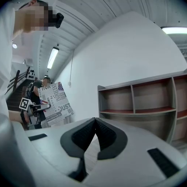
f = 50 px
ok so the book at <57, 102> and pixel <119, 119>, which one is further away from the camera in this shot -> Pixel <119, 119>.
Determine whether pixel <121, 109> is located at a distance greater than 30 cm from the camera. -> Yep.
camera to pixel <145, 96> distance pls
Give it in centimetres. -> 36.0 cm.
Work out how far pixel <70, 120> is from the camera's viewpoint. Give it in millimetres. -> 1258 mm.
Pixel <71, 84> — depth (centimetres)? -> 132.4 cm.
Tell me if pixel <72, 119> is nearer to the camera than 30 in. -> Nope.
